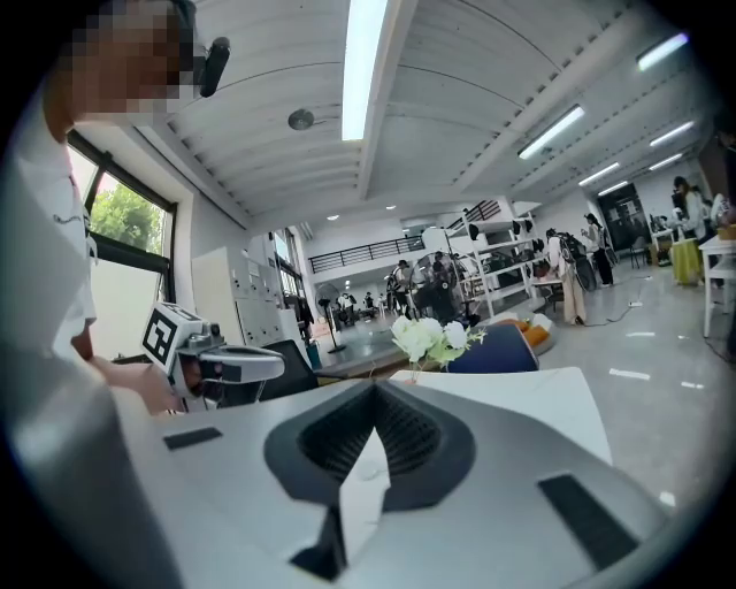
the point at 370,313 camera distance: 4.74 m
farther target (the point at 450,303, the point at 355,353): the point at 355,353
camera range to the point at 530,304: 2.84 m
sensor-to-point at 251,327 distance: 1.32 m
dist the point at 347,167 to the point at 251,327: 2.26 m
